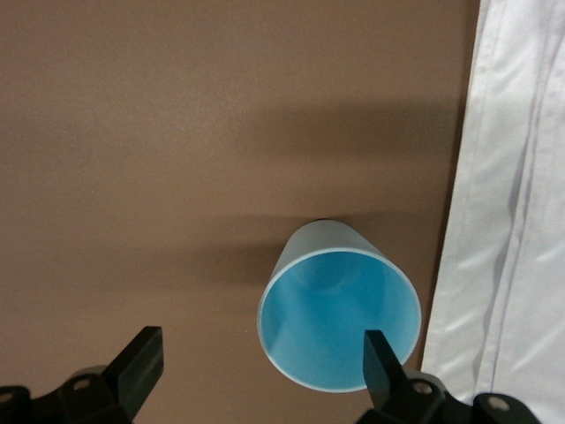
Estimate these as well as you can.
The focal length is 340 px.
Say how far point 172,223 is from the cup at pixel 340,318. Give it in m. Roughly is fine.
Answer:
0.13 meters
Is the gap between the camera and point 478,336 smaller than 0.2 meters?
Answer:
No
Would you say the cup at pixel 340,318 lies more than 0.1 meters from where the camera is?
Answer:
Yes
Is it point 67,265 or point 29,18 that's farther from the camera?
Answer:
Point 67,265
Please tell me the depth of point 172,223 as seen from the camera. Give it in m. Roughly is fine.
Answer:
0.23 meters
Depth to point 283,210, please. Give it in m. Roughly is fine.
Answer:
0.23 meters
